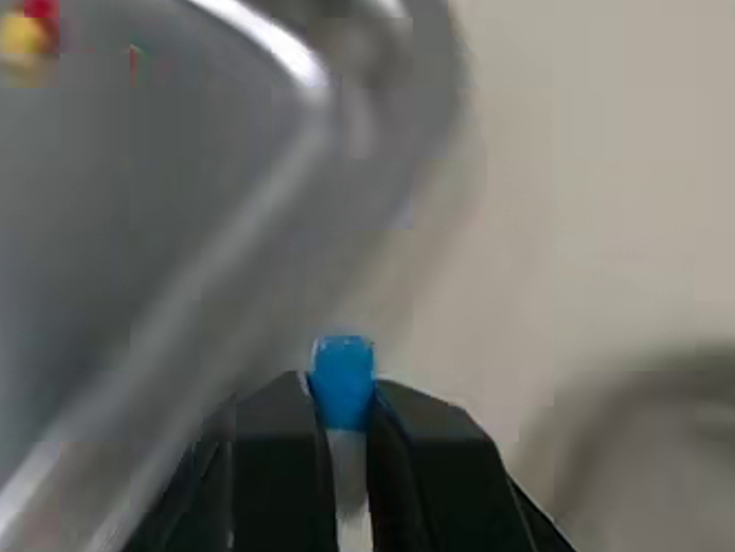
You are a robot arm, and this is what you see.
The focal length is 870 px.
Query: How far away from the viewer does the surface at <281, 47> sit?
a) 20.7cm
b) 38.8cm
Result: a)
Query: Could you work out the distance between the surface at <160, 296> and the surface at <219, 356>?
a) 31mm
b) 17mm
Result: b)
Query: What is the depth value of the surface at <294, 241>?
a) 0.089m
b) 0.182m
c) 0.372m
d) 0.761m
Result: b)
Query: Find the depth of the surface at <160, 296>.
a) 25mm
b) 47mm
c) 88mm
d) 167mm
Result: d)
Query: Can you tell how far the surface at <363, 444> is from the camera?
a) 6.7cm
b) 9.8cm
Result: b)
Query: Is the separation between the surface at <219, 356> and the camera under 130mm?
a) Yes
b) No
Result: b)
